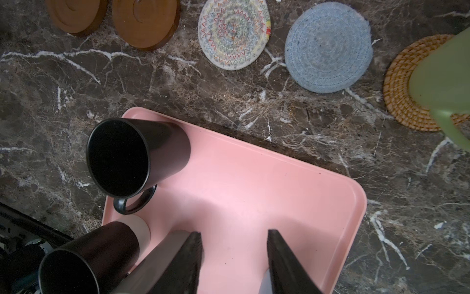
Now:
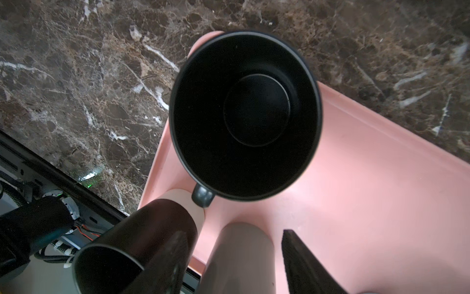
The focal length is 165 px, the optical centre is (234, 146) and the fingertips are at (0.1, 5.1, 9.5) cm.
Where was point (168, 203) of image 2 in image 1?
[115, 224]
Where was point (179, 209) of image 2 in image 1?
[124, 228]
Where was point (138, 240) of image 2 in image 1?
[87, 246]
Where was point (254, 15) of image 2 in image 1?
[156, 93]
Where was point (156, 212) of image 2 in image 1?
[103, 231]
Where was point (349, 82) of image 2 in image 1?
[216, 121]
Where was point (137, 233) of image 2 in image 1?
[87, 243]
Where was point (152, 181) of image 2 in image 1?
[108, 214]
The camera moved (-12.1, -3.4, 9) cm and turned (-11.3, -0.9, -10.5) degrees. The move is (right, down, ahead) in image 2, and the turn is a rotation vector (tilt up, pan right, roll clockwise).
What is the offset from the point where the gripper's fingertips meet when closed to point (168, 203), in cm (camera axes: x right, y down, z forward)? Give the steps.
Same point in image 1: (115, 224)
Lens distortion: small
Without the rotation = (115, 224) rotated by (11.3, 0.9, 10.5) degrees = (117, 166)
Parallax in x = 117 - 168 = -51 px
Pixels from centre = 117 - 234 = -117 px
Depth = (focal length * move right - pixels from centre * move ahead) / parallax = (165 * (-12.1) - (-117) * 9) / (-51) = (-1996.5 - (-1053)) / (-51) = -943.5 / (-51) = 18.5 cm
Right of the camera ≈ -7.5 cm
Down from the camera ≈ 6.0 cm
Offset = (right, down, depth) - fingertips = (-7.5, 6.0, 18.5) - (0.1, 5.1, 9.5) = (-7.6, 0.9, 9.0) cm
Between the fingers? no
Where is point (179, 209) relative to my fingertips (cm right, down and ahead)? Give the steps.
Same point in image 1: (124, 228)
Lens distortion: small
Without the rotation = (124, 228) rotated by (11.3, 0.9, 10.5) degrees = (125, 171)
Parallax in x = 125 - 179 = -54 px
Pixels from centre = 125 - 234 = -109 px
Depth = (focal length * move right - pixels from centre * move ahead) / parallax = (165 * (-12.1) - (-109) * 9) / (-54) = (-1996.5 - (-981)) / (-54) = -1015.5 / (-54) = 18.8 cm
Right of the camera ≈ -6.2 cm
Down from the camera ≈ 6.8 cm
Offset = (right, down, depth) - fingertips = (-6.2, 6.8, 18.8) - (0.1, 5.1, 9.5) = (-6.3, 1.7, 9.3) cm
Between the fingers? no
